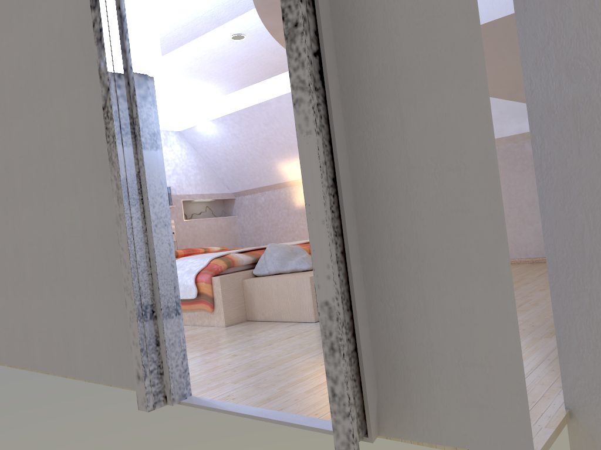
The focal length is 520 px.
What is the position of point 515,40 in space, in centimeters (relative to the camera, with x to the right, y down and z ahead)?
(186, -161, 452)

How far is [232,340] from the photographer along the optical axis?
3173 millimetres

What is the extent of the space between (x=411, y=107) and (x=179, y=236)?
609cm

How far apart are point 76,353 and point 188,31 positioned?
2832mm

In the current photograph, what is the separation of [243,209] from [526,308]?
5.37m

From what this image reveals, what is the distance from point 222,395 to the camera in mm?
2059

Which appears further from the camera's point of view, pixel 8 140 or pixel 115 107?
pixel 8 140

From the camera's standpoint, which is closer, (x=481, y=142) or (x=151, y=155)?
(x=481, y=142)

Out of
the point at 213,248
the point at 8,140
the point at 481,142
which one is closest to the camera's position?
the point at 481,142

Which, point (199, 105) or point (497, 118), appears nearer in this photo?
point (497, 118)

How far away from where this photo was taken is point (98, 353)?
2.54 m

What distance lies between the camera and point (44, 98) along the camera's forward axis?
2.72 m

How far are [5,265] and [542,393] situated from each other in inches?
119

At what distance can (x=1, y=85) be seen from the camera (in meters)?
3.05

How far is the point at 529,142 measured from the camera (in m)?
5.22

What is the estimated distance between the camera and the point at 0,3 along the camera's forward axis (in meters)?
2.98

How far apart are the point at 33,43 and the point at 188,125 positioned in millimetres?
4407

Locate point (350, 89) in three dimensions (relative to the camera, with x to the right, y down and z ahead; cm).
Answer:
(15, -39, 150)

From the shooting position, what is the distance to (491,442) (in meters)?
1.31

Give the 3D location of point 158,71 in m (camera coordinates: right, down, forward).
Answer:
(-0.66, -0.72, 2.42)

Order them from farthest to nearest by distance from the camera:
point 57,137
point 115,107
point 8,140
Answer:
1. point 8,140
2. point 57,137
3. point 115,107

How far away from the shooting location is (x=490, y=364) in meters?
1.30

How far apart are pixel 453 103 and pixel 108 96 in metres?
1.33
